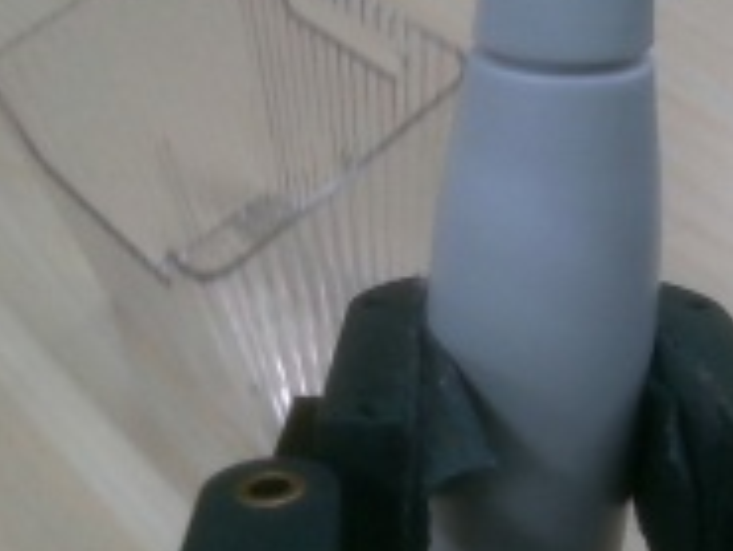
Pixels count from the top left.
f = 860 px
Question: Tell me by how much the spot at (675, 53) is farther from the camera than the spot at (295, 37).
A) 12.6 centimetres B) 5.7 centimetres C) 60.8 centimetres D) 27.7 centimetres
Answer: A) 12.6 centimetres

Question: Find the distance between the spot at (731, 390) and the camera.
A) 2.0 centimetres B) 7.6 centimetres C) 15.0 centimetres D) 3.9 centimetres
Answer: B) 7.6 centimetres

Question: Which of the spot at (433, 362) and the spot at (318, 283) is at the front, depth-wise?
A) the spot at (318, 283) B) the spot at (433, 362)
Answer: B) the spot at (433, 362)

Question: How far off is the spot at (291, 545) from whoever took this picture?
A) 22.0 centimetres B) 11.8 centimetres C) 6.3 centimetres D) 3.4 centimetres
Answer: C) 6.3 centimetres

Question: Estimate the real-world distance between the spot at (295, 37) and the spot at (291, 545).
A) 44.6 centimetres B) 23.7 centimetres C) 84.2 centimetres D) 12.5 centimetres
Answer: B) 23.7 centimetres

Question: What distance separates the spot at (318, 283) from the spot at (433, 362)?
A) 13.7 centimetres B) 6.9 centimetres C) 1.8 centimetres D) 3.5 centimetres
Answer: A) 13.7 centimetres

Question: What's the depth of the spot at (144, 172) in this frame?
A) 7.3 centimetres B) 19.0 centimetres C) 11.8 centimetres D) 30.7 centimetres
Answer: D) 30.7 centimetres

